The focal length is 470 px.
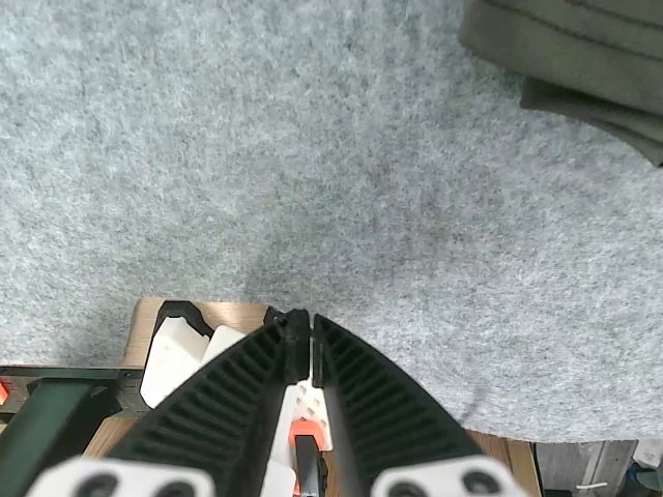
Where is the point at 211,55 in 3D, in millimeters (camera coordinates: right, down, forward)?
(-43, -64, 156)

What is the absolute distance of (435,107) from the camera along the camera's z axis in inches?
6.14

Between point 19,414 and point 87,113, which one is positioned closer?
point 87,113

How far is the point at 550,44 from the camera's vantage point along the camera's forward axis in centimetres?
11.4

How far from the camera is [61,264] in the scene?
0.726ft

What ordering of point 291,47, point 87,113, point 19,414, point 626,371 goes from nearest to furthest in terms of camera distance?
point 291,47 < point 87,113 < point 626,371 < point 19,414

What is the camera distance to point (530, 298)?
0.639 ft

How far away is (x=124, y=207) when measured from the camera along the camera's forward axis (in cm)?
19.7

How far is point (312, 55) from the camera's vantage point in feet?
0.50

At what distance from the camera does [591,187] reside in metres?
0.17

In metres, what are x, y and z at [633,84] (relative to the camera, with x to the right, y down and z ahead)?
(0.073, -0.041, 0.116)

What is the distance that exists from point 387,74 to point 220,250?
0.10 metres

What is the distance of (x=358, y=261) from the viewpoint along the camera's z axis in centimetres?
19.6

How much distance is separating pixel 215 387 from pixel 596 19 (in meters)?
0.12

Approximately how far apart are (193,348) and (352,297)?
0.08 meters

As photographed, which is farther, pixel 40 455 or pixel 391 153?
pixel 40 455

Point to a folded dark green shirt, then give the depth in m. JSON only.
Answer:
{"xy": [580, 51], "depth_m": 0.114}

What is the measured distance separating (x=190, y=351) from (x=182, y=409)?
14.0cm
